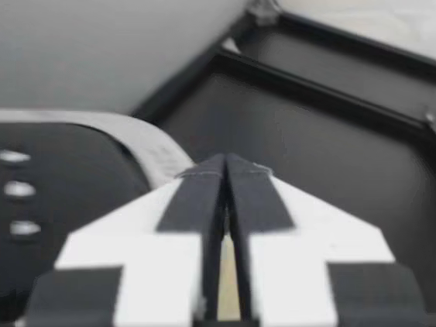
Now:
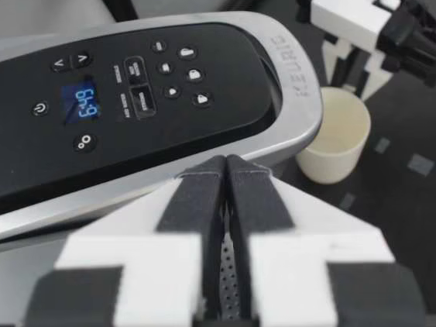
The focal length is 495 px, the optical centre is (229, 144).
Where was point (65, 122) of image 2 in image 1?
out of view
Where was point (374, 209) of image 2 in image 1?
out of view
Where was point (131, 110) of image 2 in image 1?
out of view
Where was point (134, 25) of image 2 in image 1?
out of view
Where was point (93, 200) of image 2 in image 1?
out of view
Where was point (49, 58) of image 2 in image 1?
out of view
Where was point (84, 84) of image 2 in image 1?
out of view
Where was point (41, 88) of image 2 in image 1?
out of view
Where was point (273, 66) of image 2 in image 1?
hidden
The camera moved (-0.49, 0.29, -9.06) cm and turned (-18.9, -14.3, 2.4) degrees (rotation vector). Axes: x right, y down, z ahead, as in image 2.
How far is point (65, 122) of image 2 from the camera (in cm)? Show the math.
Match in image 1: out of view, so can't triangulate
Estimated depth: about 23.9 cm
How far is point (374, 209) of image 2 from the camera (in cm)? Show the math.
Match in image 1: out of view, so can't triangulate
Estimated depth: about 51.5 cm
